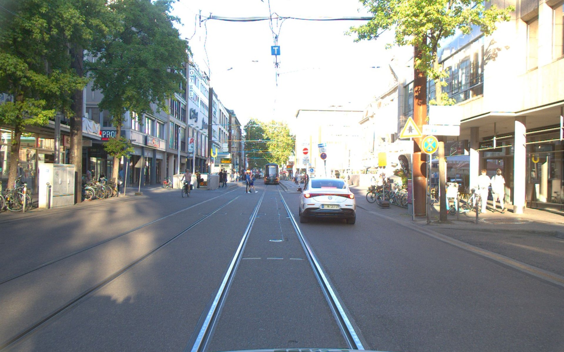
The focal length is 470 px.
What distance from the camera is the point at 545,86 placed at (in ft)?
55.5

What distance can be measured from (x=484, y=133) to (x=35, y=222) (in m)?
23.3

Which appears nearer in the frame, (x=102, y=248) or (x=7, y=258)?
(x=7, y=258)

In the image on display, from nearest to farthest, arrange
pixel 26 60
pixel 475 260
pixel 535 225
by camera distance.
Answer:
pixel 475 260, pixel 535 225, pixel 26 60

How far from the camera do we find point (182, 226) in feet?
46.9

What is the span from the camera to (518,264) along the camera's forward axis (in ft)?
29.1

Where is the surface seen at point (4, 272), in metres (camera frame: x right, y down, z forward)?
(-4.35, 1.47, 7.32)

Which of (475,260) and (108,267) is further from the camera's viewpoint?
(475,260)

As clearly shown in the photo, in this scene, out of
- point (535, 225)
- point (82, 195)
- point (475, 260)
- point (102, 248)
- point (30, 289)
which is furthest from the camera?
point (82, 195)

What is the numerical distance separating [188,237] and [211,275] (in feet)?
14.9

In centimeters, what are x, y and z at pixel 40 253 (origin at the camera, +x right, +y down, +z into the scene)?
(-468, 146, 902)

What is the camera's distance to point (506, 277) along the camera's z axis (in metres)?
7.57

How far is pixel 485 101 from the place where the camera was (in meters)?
19.4

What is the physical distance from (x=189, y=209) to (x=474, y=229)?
11.9 m

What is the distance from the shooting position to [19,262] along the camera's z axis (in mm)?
8191

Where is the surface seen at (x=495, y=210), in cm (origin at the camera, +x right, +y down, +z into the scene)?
(886, 152, 2010)

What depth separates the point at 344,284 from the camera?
6.82 metres

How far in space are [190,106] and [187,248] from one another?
2698 inches

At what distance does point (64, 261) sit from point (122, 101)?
1927 centimetres

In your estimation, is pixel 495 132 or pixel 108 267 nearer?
pixel 108 267

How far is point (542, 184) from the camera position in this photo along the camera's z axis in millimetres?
28285

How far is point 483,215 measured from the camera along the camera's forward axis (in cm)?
1862

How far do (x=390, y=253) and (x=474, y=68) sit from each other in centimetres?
1696
